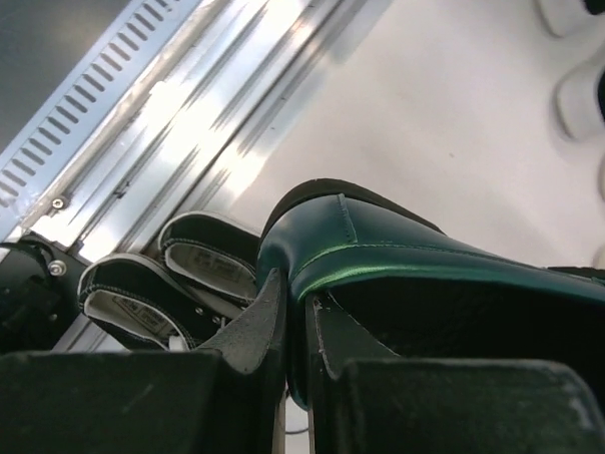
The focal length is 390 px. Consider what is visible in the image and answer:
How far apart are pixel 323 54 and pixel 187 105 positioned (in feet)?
0.454

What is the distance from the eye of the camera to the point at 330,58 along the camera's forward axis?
0.379 metres

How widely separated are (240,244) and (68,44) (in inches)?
8.26

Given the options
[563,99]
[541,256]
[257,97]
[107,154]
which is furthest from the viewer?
[541,256]

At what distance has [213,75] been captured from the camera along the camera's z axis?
1.142ft

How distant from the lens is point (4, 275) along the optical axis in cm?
31.0

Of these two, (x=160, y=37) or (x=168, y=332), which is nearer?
(x=168, y=332)

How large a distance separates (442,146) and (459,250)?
1.041ft

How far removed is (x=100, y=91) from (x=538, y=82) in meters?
0.463

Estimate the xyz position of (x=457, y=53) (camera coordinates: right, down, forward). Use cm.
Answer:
(16.6, -18.6, 41.6)

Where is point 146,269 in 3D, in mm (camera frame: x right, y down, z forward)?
(-122, 33, 309)

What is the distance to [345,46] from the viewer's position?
38.1 cm

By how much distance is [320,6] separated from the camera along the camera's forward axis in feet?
1.210

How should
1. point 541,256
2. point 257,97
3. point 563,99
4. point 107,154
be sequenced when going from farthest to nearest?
point 541,256
point 563,99
point 257,97
point 107,154

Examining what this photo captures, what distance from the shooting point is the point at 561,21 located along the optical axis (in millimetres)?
435

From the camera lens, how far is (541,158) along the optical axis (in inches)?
18.29

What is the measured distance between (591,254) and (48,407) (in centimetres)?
62.1

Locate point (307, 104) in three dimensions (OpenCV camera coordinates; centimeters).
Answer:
(0.4, -11.7, 37.8)

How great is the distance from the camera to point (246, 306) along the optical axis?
31.9cm

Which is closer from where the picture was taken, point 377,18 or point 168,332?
point 168,332

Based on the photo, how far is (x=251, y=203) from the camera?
14.51 inches

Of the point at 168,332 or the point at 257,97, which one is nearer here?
the point at 168,332

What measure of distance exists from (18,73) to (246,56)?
0.593 feet
